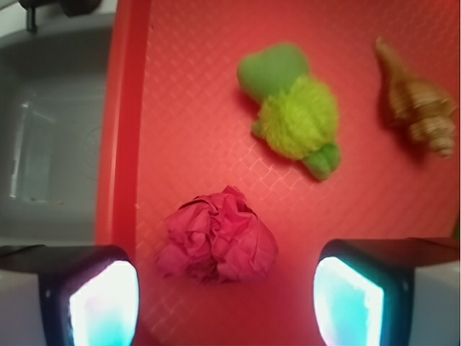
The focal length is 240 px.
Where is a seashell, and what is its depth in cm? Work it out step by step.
Position in the image: (418, 108)
Endpoints: (393, 121), (427, 81)
Size in pixels = sqrt((427 - 393)^2 + (121 - 81)^2) = 52 px
Physical size: about 2.8 cm
Depth = focal length * physical size / size in pixels = 240 * 2.8 / 52 = 12.9 cm
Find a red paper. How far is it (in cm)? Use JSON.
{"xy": [219, 237], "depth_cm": 10.2}
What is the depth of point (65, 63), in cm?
20.2
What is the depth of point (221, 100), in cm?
15.1
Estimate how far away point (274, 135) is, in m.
0.122
